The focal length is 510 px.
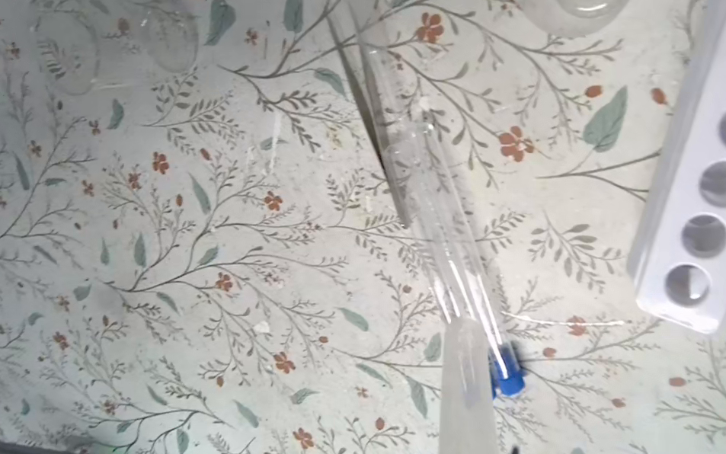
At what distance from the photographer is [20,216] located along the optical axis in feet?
1.800

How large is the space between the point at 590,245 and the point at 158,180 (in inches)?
12.79

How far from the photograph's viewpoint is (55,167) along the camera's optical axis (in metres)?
0.496

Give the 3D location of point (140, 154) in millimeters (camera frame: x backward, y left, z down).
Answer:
(-434, 161, -54)

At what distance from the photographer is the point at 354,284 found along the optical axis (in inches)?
14.20

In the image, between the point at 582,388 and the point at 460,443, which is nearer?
the point at 460,443

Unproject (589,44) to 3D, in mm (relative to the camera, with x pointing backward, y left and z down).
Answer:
(-231, -111, -84)

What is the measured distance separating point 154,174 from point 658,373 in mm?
378

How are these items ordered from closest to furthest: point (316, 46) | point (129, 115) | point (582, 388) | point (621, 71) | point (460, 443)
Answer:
point (460, 443), point (621, 71), point (582, 388), point (316, 46), point (129, 115)

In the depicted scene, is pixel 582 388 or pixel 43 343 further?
pixel 43 343

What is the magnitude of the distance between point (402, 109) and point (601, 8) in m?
0.122

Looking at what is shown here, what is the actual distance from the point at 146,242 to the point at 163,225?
0.028 metres

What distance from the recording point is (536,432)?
0.317 m

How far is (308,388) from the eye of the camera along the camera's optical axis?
1.370 ft

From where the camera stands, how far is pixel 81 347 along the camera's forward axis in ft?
1.861

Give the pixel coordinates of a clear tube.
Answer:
(464,408)

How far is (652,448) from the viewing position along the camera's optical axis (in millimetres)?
277

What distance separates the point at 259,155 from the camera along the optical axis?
370 mm
